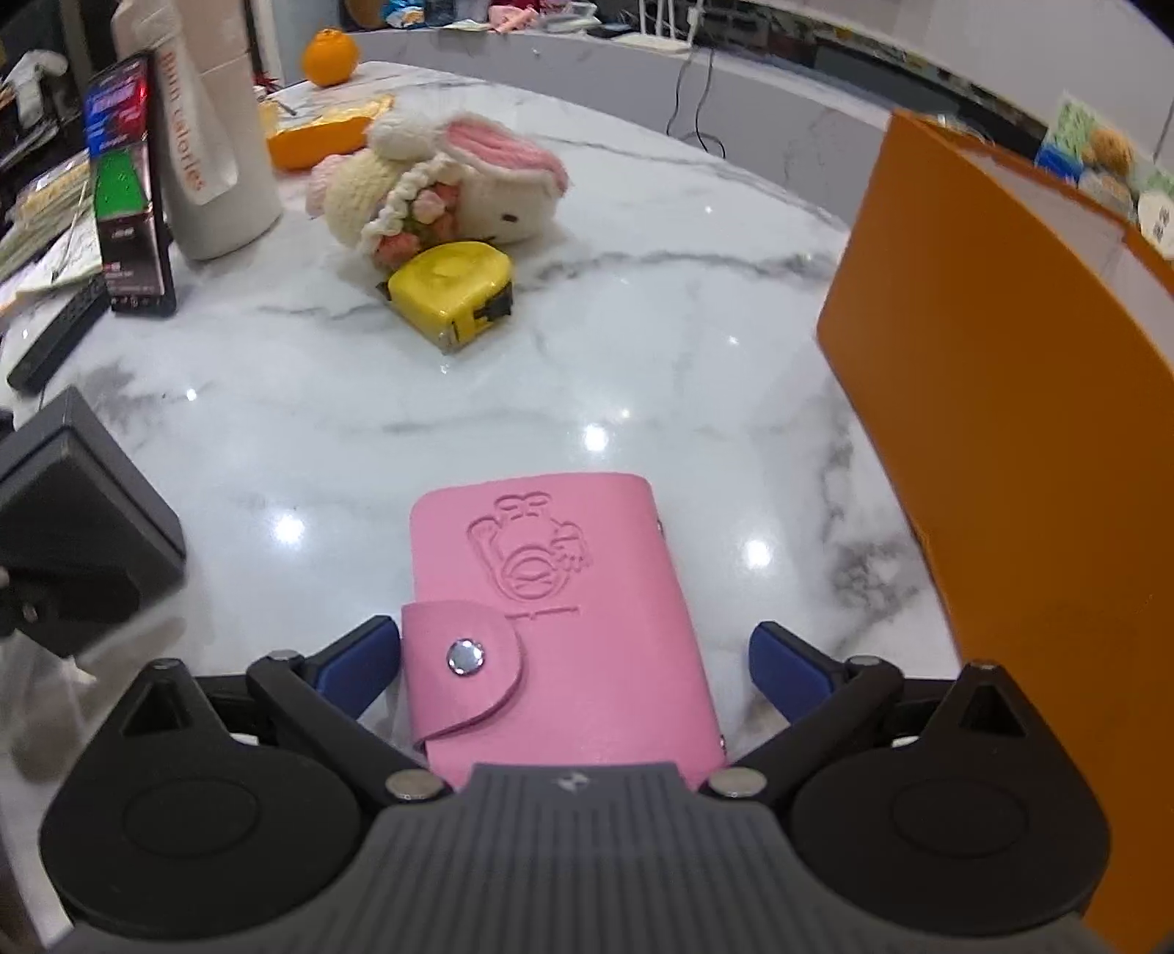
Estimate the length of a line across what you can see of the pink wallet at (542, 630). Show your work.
Actual size ~ 7.0 cm
Edge pixels: (405, 635), (692, 626)
Size in pixels = sqrt((692 - 405)**2 + (635 - 626)**2) = 287 px
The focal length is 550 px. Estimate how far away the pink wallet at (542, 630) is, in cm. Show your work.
Distance = focal length * actual size / size in pixels = 550 * 7.0 / 287 = 13.4 cm
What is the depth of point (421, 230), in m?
0.227
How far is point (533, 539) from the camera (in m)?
0.138
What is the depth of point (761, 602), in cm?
16.4
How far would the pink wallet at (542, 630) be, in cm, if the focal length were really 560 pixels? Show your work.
Distance = focal length * actual size / size in pixels = 560 * 7.0 / 287 = 13.7 cm
